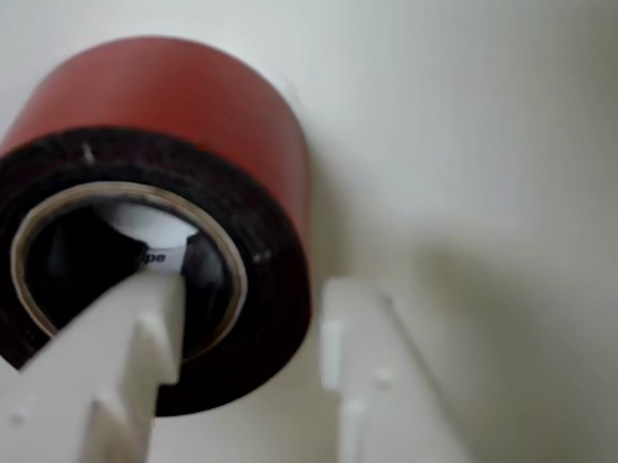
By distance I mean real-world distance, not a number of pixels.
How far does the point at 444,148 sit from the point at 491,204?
3.2cm

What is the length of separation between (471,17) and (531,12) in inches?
0.87

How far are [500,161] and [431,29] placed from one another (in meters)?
0.059

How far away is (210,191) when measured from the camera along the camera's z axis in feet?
0.276

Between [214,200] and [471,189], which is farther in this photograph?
[471,189]

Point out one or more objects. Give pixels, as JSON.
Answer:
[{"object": "red roll", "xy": [169, 98]}]

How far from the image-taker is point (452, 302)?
15.4cm

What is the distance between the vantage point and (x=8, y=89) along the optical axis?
4.26 inches

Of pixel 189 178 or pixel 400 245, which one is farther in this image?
pixel 400 245

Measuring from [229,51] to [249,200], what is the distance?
0.067 m

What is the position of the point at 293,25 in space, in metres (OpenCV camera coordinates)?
(-0.006, -0.077, 0.116)

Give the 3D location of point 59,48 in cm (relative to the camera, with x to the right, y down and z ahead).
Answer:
(-9.5, -6.9, 10.7)

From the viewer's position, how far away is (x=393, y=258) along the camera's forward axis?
146 mm

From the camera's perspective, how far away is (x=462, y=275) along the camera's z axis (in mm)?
151

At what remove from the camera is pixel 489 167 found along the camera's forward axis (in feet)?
0.455

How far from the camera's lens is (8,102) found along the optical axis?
0.359ft

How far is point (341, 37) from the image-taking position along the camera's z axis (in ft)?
0.391
